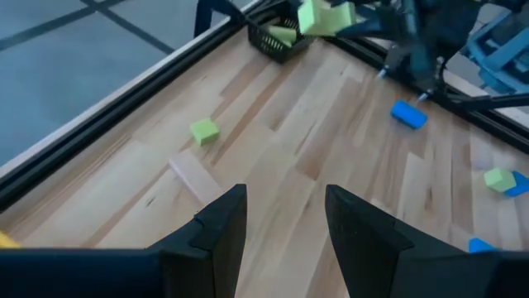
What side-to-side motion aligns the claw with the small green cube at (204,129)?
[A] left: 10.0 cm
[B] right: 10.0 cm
[A]
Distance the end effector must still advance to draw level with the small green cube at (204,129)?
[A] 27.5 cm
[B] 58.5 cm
[A]
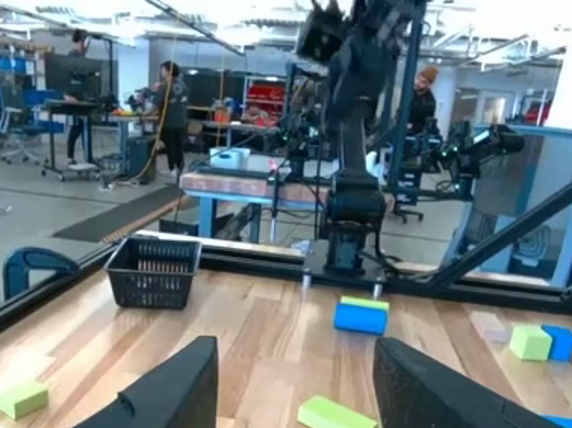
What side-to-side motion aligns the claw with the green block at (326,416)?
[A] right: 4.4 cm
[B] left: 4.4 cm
[A]
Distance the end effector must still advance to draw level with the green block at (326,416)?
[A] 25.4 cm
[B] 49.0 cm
[A]
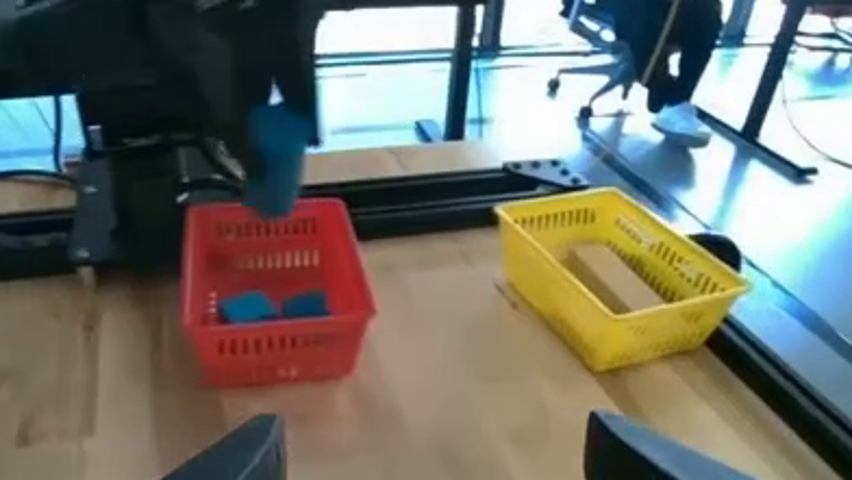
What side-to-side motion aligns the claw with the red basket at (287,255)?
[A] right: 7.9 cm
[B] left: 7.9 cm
[B]
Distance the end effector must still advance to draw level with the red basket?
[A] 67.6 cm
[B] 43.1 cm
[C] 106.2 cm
[B]
